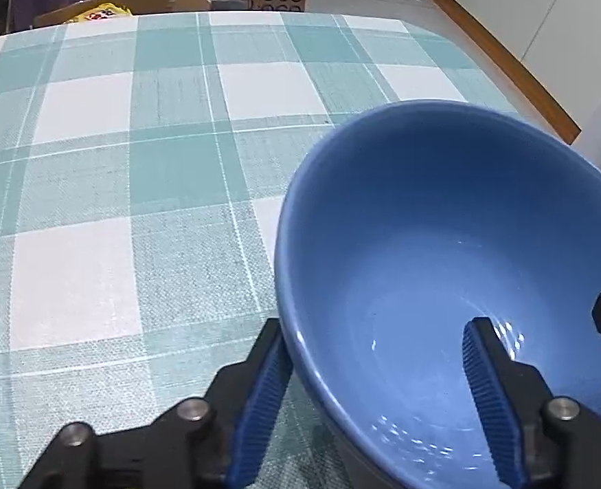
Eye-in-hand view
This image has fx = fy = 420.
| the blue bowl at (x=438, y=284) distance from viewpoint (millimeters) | 191 |
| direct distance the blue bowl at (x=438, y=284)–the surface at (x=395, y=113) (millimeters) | 82 |
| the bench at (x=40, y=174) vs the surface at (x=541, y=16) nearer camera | bench at (x=40, y=174) |
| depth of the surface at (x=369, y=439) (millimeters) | 89 |
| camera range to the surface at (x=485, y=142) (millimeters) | 179 |
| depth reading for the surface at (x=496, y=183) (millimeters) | 187 |
